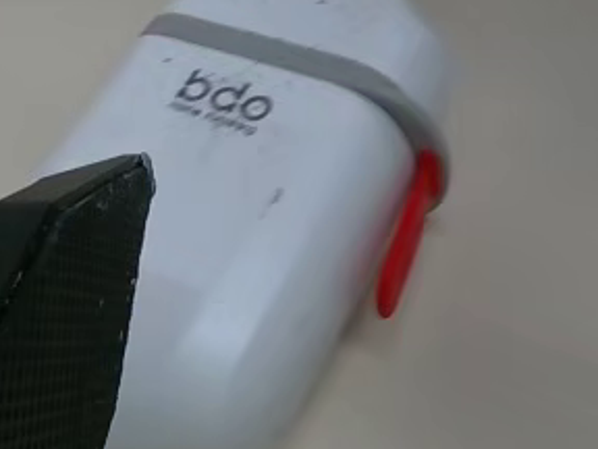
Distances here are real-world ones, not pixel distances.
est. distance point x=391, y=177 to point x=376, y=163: 0.005 m
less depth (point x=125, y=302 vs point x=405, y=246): point x=125, y=302
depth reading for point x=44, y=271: 0.073 m
